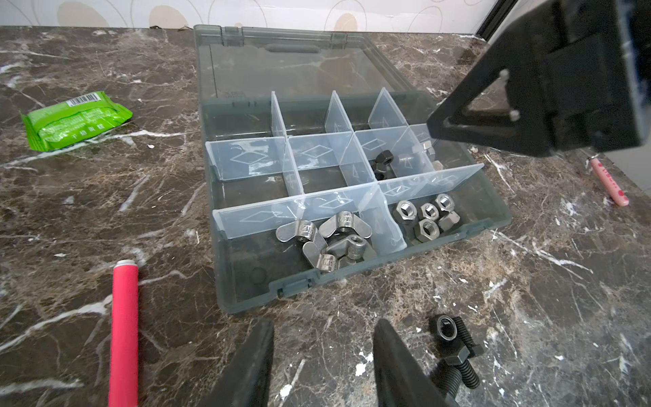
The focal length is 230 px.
Operator: To keep a tool well away from the green packet located at (59, 124), on which side of the small black nut located at (385, 157) should it wait, left or right in the image?
Robot: right
Operator: If the small black nut located at (385, 157) tows the green packet located at (59, 124) behind it, which way is the pair heading in the image, right or left?
Robot: right
